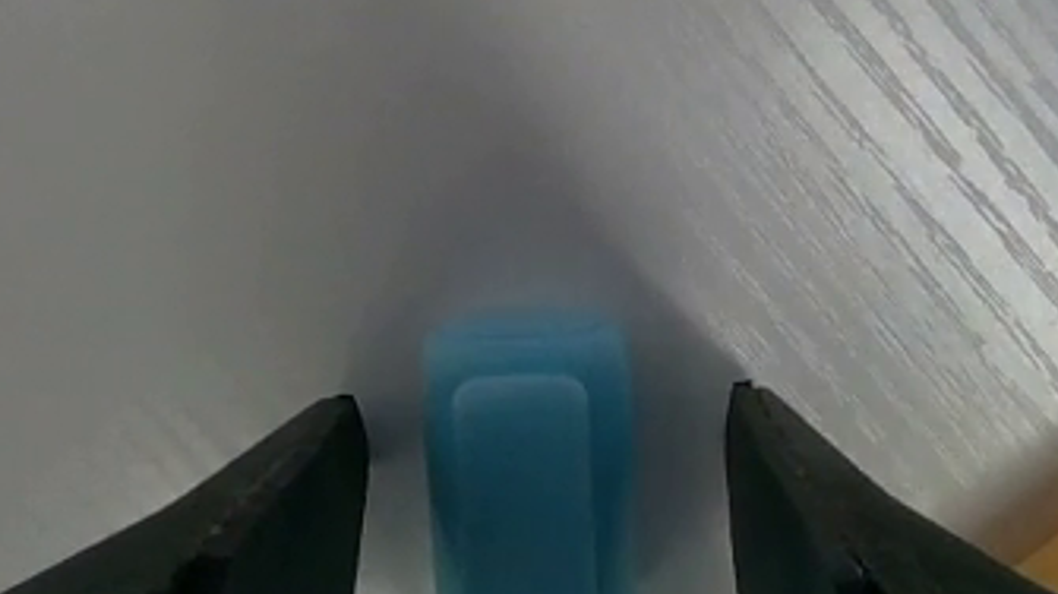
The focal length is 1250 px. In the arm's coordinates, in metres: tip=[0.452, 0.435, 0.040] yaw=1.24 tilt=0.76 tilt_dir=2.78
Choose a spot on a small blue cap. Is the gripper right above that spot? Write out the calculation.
Small blue cap: at (529, 393)
Going straight down, the gripper lands at: (543, 413)
Error right in the picture ≈ -0.001 m
Error up in the picture ≈ 0.006 m
Picture right, in the arm's axes = (cos(yaw), sin(yaw)) = (cos(1.24), sin(1.24)) = (0.325, 0.946)
Picture up, in the arm's axes = (-sin(yaw), cos(yaw)) = (-0.946, 0.325)
Move = error right · picture right + error up · picture up = -0.001 · (0.325, 0.946) + 0.006 · (-0.946, 0.325) = (-0.006, 0.001) m
Goal = tip + move = (0.452, 0.435) + (-0.006, 0.001) = (0.446, 0.436) m
Length of the move = √((-0.006)² + 0.001²) = 0.006 m
Lined up (within 0.02 m)? 0.006 < 0.02, so yes
